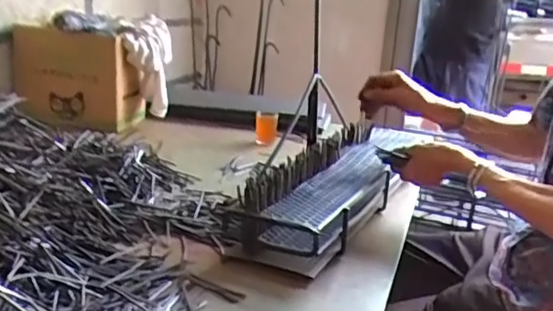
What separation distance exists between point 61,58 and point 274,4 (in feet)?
2.856

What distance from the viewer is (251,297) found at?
75.1 cm

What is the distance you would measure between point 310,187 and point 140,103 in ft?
2.615

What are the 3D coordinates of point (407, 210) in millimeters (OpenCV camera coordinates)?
(245, 103, 1071)

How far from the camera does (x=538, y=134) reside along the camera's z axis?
46.02 inches

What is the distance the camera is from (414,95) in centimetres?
108.0

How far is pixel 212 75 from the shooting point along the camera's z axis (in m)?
2.437

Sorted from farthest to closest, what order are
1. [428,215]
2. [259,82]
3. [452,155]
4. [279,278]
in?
[428,215], [259,82], [452,155], [279,278]

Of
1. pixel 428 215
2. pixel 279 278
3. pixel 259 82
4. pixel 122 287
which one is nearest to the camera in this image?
pixel 122 287

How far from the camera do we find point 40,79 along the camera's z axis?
4.984 feet

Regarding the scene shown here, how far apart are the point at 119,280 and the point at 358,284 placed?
32.1cm

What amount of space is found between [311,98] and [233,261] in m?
0.395

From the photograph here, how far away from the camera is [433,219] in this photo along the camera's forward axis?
8.646 feet

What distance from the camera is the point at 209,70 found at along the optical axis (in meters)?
2.433

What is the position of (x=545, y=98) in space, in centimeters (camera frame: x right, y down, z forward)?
(52.4, -11.2, 111.8)

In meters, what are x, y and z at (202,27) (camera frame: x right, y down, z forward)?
(-0.296, -0.513, 2.326)

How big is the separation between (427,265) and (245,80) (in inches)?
55.29

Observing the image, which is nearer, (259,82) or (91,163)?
(91,163)

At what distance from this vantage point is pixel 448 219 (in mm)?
2596

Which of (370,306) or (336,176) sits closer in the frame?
(370,306)

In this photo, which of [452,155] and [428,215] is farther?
[428,215]

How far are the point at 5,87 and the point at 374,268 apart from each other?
126.9 cm

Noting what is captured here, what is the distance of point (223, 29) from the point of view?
7.435ft
